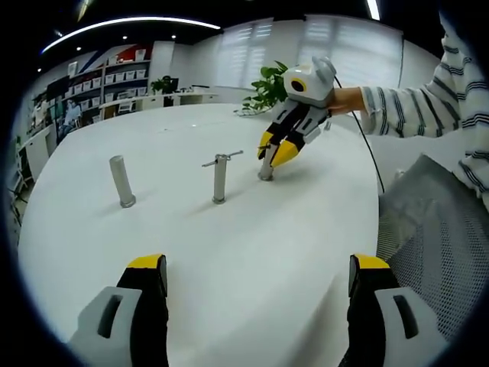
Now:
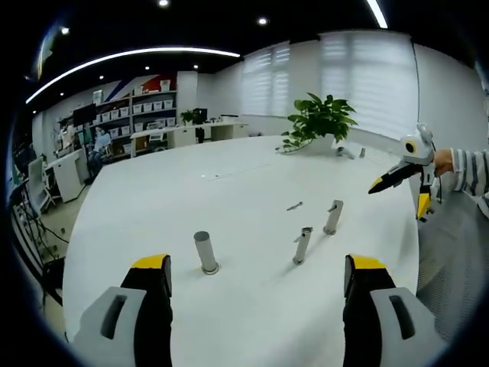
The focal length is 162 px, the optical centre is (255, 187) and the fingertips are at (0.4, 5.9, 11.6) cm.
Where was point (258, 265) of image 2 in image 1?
[175, 200]
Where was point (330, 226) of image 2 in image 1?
[264, 171]
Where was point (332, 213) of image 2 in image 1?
[265, 159]
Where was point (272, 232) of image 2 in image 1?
[201, 173]
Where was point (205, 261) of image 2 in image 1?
[122, 193]
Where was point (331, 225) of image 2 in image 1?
[265, 170]
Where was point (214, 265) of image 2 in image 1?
[130, 197]
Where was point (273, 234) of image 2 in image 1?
[201, 175]
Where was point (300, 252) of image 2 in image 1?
[219, 187]
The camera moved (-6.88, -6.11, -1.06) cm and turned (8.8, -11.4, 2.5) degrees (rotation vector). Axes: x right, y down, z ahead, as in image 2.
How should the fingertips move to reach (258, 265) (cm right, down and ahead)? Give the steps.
Match in image 1: (175, 200)
Lens distortion: too large to triangulate
Depth by eye ≈ 21.5 cm
Right of the camera ≈ 0.4 cm
Down from the camera ≈ 11.3 cm
From the fingertips = (right, down, depth) - fingertips = (0.4, 11.3, 21.5) - (0.4, 5.9, 11.6) = (0.0, 5.4, 9.9) cm
Would closing now pinch that exact spot? no
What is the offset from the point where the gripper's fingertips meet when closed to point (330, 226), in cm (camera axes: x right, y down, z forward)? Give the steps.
Match in image 1: (264, 171)
Lens distortion: too large to triangulate
Depth by eye ≈ 27.0 cm
Right of the camera ≈ 13.7 cm
Down from the camera ≈ 7.3 cm
From the fingertips = (right, down, depth) - fingertips = (13.7, 7.3, 27.0) - (0.4, 5.9, 11.6) = (13.3, 1.4, 15.4) cm
Would closing now pinch that exact spot? no
